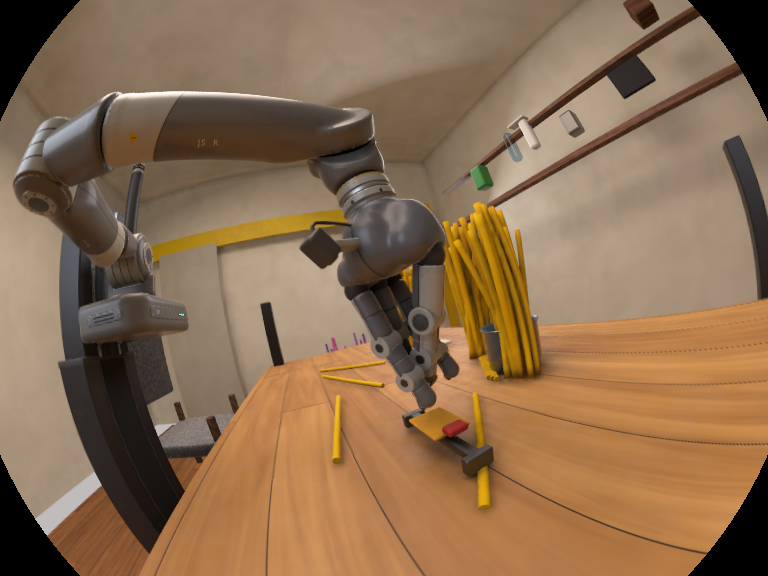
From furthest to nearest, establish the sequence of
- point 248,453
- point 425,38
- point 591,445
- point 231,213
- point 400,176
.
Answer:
point 400,176, point 231,213, point 425,38, point 248,453, point 591,445

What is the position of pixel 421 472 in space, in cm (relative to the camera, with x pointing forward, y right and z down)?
(19.4, 3.6, 17.6)

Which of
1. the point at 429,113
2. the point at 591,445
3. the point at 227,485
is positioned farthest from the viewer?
the point at 429,113

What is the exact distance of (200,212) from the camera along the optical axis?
2496 mm

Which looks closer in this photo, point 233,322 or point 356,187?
point 356,187

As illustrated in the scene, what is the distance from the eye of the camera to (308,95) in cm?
181.8

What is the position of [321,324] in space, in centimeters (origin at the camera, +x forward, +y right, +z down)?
(284.0, -72.3, 42.2)

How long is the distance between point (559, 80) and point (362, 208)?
259.0cm

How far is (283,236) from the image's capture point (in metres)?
2.828

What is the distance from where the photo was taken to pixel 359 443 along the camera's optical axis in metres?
0.277

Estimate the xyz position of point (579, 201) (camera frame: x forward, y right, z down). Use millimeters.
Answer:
(1602, 1659, -734)

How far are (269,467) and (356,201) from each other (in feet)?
1.055

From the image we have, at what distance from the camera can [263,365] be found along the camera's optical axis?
2.549 meters

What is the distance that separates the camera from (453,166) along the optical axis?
3039mm

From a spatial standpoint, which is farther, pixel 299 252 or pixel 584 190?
pixel 299 252

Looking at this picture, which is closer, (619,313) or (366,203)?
(366,203)

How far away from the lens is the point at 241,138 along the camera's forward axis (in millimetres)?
181

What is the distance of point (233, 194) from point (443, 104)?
2.775m

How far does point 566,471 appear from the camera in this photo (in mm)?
125

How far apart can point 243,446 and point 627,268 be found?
7.766 ft

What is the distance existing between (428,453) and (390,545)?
0.407ft

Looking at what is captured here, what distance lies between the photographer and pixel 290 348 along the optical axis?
2683 mm

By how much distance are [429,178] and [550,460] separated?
3.969 metres
